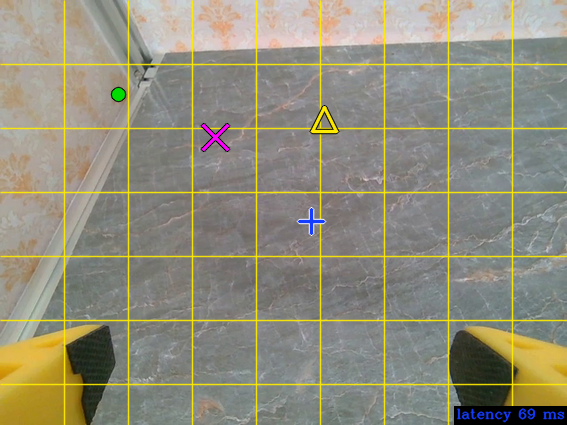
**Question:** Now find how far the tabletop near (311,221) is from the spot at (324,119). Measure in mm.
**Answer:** about 133 mm

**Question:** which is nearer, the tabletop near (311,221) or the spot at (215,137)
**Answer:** the tabletop near (311,221)

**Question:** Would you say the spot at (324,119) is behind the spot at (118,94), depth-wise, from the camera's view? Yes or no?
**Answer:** no

